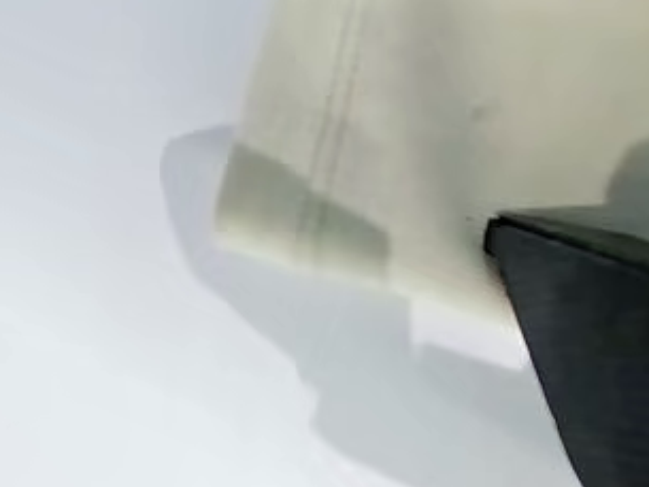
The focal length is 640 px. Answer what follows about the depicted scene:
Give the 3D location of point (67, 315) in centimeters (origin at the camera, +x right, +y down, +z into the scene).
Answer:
(-6.5, 1.9, 15.6)

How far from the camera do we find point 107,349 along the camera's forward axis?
5.87 inches

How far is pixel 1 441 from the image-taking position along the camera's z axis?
6.56 inches

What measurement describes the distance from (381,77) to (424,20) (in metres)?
0.011

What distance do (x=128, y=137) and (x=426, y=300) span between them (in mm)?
84

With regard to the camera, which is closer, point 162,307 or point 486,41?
point 486,41

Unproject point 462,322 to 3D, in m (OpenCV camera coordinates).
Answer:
(0.022, 0.013, 0.108)

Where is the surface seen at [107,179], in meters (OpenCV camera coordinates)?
(-0.053, -0.016, 0.152)

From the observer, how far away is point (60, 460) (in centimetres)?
15.4

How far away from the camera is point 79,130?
0.515ft

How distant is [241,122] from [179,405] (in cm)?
6.3

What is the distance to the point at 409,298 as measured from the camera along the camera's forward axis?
0.105m

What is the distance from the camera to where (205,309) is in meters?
0.135

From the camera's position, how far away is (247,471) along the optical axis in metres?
0.128

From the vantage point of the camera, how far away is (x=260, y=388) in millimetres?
128

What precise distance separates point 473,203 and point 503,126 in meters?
0.012

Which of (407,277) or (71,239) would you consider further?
(71,239)

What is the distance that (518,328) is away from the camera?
100 millimetres

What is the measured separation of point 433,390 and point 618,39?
61mm

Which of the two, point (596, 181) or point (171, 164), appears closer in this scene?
point (596, 181)

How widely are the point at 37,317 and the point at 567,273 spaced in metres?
0.132
